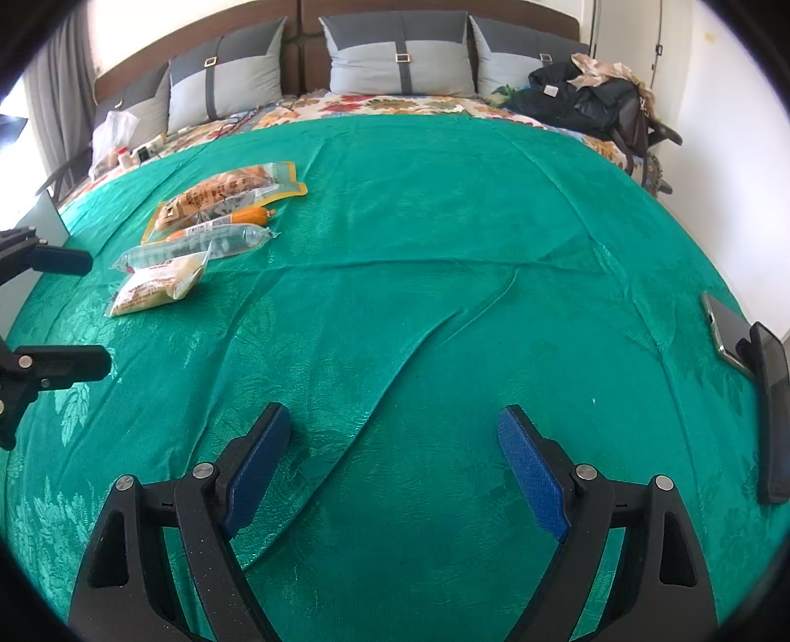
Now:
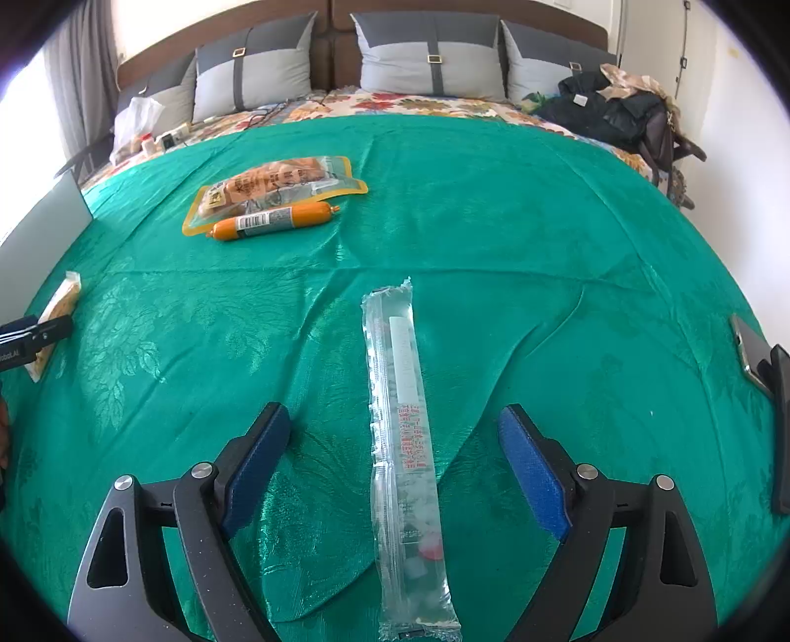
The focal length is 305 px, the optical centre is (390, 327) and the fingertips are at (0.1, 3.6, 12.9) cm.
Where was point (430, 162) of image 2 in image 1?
[374, 160]
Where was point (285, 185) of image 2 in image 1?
[231, 194]
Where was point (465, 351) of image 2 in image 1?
[373, 340]
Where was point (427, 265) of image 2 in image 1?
[348, 260]
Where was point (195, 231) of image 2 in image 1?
[152, 245]
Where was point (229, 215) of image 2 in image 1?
[182, 227]
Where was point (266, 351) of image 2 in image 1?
[198, 348]
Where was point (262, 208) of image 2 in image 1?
[210, 217]
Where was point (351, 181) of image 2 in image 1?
[292, 185]
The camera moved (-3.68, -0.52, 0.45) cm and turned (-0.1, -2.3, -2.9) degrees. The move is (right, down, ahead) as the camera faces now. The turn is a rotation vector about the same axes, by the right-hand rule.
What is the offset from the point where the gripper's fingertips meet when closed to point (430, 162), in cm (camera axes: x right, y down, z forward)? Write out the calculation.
Same point in image 1: (374, 160)
Lens distortion: too large to triangulate
Depth ~ 27.0 cm
Right of the camera ~ 4.0 cm
Down from the camera ~ -16.4 cm
From the fingertips = (right, down, depth) - fingertips = (4.0, -16.4, 27.0) - (0.1, 3.6, 12.9) = (3.9, -20.0, 14.1) cm
Between the fingers? no
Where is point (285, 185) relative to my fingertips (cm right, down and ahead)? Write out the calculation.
Same point in image 1: (231, 194)
Lens distortion: too large to triangulate
Depth ~ 21.1 cm
Right of the camera ~ -8.2 cm
Down from the camera ~ -11.1 cm
From the fingertips = (right, down, depth) - fingertips = (-8.2, -11.1, 21.1) - (0.1, 3.6, 12.9) = (-8.3, -14.7, 8.2) cm
Between the fingers? no
